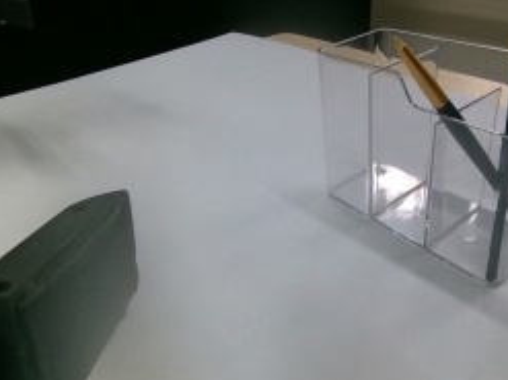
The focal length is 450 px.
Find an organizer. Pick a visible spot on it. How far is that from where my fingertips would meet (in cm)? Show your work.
Where the fingertips would meet: pixel (330, 205), depth ≈ 11.2 cm
Organizer: pixel (404, 175), depth ≈ 23.9 cm
Ahead = object depth − fingertip depth = 23.9 − 11.2 = 12.7 cm
Right of the fingertips ≈ 4.9 cm
Down from the fingertips ≈ -0.9 cm
Distance = √(ahead² + right² + down²) = √(12.7² + 4.9² + (-0.9)²) = 13.6 cm
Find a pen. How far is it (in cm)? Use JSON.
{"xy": [461, 134], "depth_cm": 19.8}
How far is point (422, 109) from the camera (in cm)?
21.0
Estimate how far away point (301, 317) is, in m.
0.220
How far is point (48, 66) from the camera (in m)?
0.814
